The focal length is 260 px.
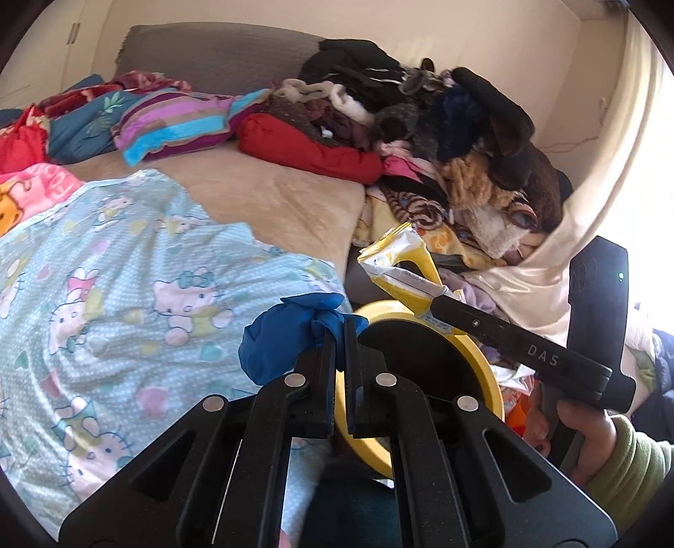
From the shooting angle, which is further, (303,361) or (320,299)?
(320,299)

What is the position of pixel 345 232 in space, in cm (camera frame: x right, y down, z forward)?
(2.1, -8.6, 61.5)

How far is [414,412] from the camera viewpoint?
0.201 feet

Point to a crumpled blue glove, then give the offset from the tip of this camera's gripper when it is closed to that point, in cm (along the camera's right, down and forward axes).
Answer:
(283, 335), offset (-2.7, -0.1, -0.4)

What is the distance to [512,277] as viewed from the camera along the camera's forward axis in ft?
2.564

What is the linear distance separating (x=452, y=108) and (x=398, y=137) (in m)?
0.235

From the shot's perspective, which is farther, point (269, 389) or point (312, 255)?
point (312, 255)

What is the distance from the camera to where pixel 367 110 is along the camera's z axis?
84.0 centimetres

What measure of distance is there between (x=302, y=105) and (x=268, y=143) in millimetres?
227

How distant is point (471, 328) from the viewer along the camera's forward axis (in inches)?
6.15

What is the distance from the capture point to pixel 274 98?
28.46 inches

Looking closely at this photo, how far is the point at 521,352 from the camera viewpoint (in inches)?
4.49

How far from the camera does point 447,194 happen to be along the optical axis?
2.787ft

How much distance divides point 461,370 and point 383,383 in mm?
368

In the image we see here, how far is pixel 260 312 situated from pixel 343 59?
107.9 cm

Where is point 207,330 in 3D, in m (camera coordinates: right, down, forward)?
(-0.144, 0.069, 0.259)

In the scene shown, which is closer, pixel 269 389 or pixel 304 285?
pixel 269 389

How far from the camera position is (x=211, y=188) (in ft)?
1.669
